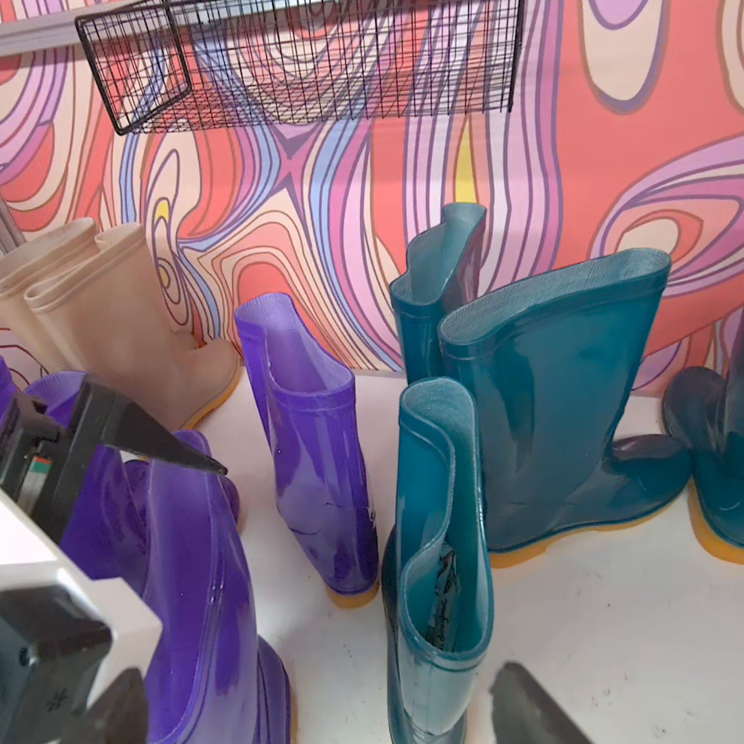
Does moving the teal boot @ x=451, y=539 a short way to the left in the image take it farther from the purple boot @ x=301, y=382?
no

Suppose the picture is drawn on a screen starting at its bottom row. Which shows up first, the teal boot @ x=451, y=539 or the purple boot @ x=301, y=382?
the teal boot

